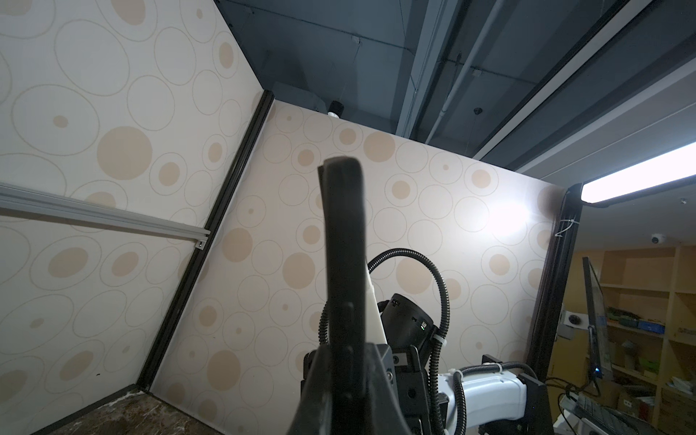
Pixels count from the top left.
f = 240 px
Check: the point at (556, 40) nearer than 1 meter to camera?
Answer: no
quick check: the point at (455, 396) or the point at (537, 73) closer to cam? Use a full sentence.
Answer: Between the point at (455, 396) and the point at (537, 73), the one more in the foreground is the point at (455, 396).
Is the point at (451, 395) located more distant from the camera compared to the point at (617, 135)?
Answer: no
Find the distance between the point at (135, 298) and the camera. Report lengths in m. Roughly is fine. Use a full sentence.
Answer: The camera's distance to the point at (135, 298) comes out to 0.6 meters.
Find the distance between the point at (605, 111) and the camera. Report lengths in m. Roughly is fine. Use a full sentence.
Answer: Seen from the camera, the point at (605, 111) lies at a depth of 1.9 meters.
need distance the point at (135, 298) to the point at (455, 396)
Report lengths in m. Roughly is fine. Use a full sentence.
Answer: The point at (135, 298) and the point at (455, 396) are 0.8 meters apart.
